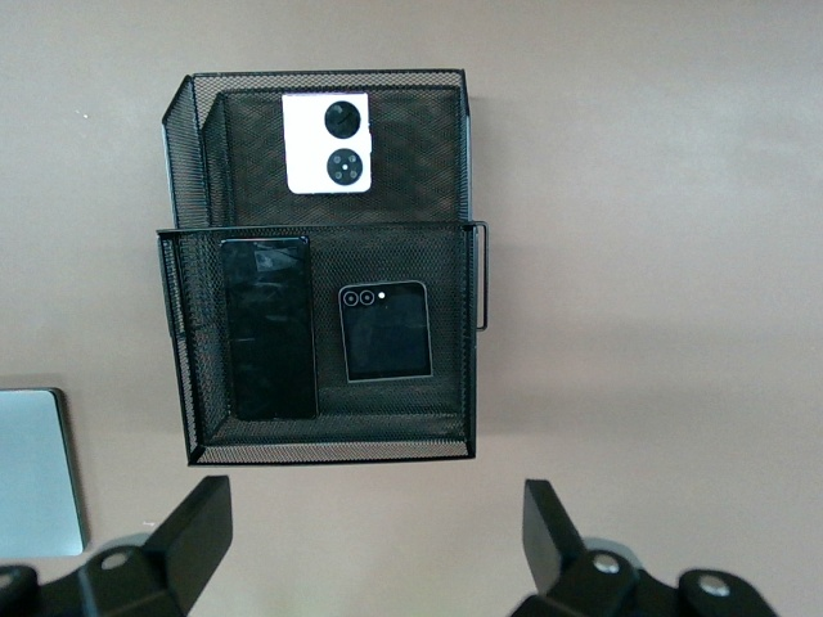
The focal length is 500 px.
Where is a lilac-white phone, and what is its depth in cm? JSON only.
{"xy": [328, 143], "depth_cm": 43.4}
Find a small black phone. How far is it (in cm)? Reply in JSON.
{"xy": [385, 332], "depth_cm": 40.8}
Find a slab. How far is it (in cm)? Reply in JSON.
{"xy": [269, 328], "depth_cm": 41.7}
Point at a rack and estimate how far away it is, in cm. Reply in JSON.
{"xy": [323, 450], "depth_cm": 43.5}
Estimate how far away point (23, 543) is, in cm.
59.8
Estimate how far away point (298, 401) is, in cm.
43.2
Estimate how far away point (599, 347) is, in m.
0.563
